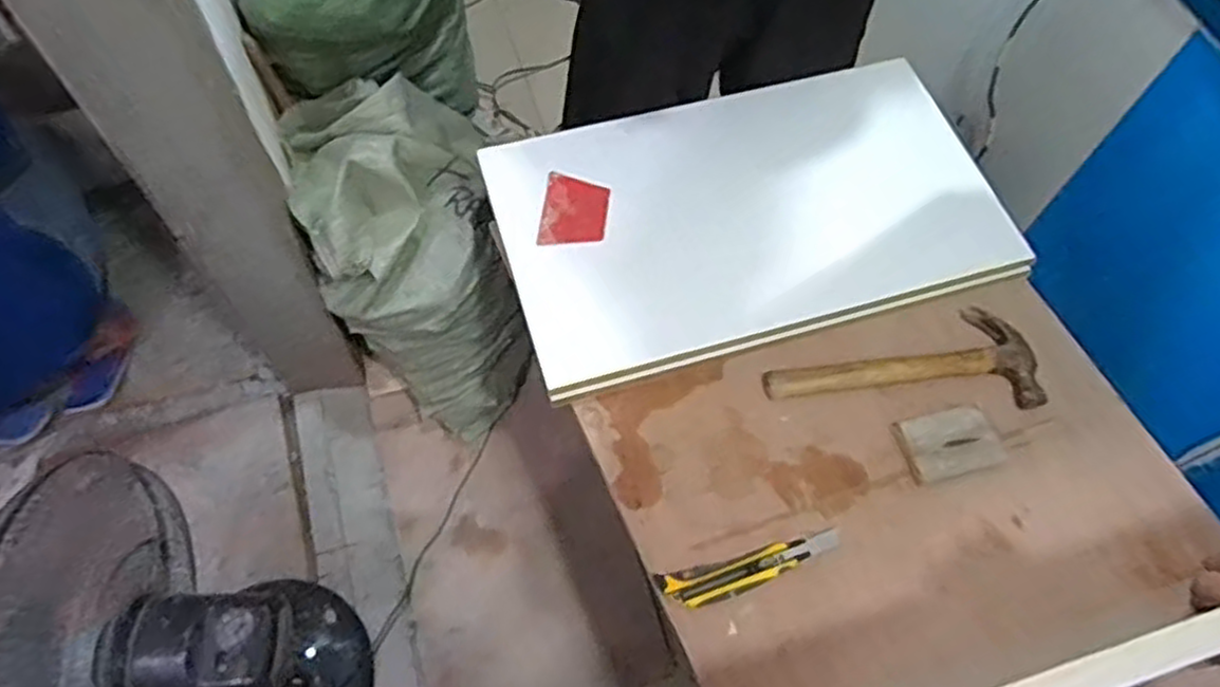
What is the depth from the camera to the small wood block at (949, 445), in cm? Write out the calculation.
Edge pixels: (904, 456), (995, 429)
Physical size across the view ≈ 11.0 cm
Size in the image = √((995 - 904)² + (456 - 429)²) = 95 px
Focal length ≈ 790 px
Distance from the camera = focal length · physical size / size in the image = 790 · 11.0 / 95 = 91.5 cm
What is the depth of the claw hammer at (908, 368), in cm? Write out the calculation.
Edge pixels: (761, 381), (1046, 392)
Physical size across the view ≈ 34.7 cm
Size in the image = √((1046 - 761)² + (392 - 381)²) = 285 px
Distance from the camera = focal length · physical size / size in the image = 790 · 34.7 / 285 = 96.2 cm
